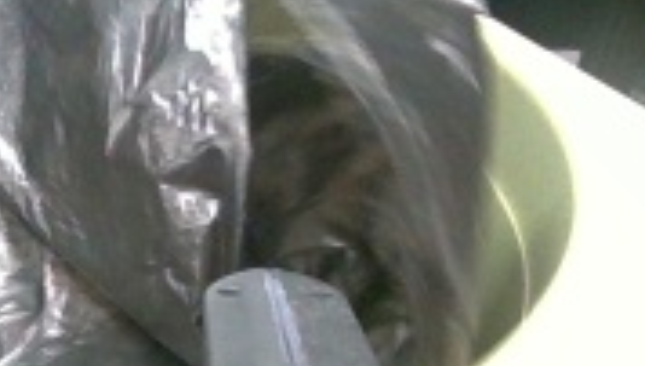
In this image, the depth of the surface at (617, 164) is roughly 55.3 cm.
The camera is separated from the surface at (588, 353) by 40.8 cm.
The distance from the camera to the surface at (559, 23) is 174.2 cm.
